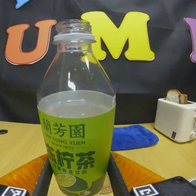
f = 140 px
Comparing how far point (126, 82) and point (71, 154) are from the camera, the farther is point (126, 82).
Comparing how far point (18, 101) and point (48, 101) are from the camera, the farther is point (18, 101).
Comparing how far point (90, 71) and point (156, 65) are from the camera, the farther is point (156, 65).
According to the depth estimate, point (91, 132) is 0.09m from the camera.
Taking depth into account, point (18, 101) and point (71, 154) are 0.62m apart.
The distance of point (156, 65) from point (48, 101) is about 0.62m.
